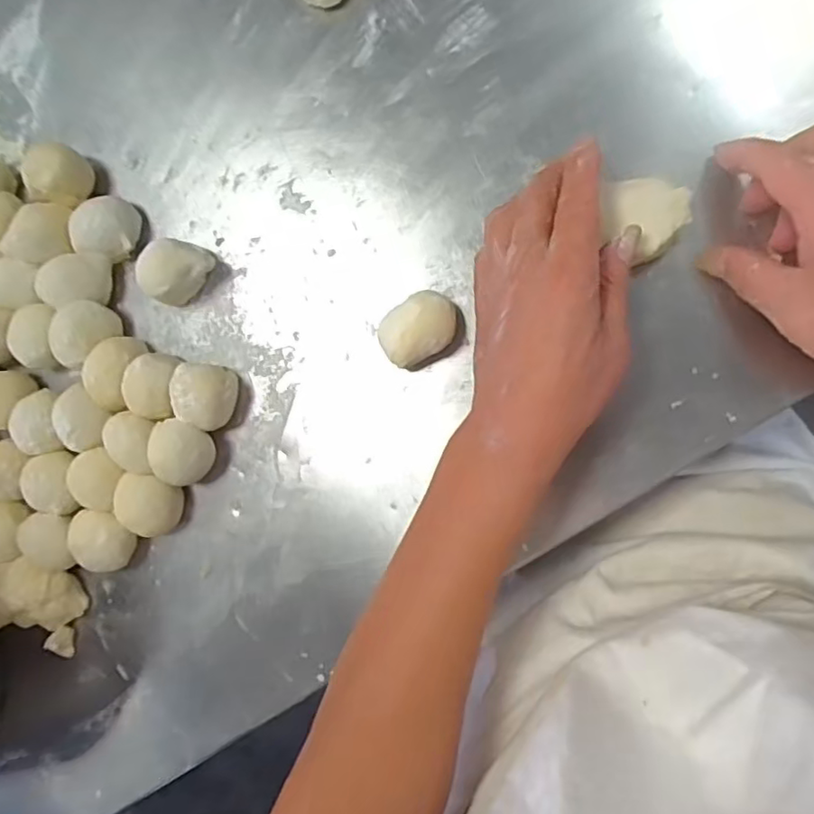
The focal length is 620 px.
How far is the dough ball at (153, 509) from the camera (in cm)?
41.3
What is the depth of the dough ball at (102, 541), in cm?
41.8
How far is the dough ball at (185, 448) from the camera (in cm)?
40.5
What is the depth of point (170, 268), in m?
0.384
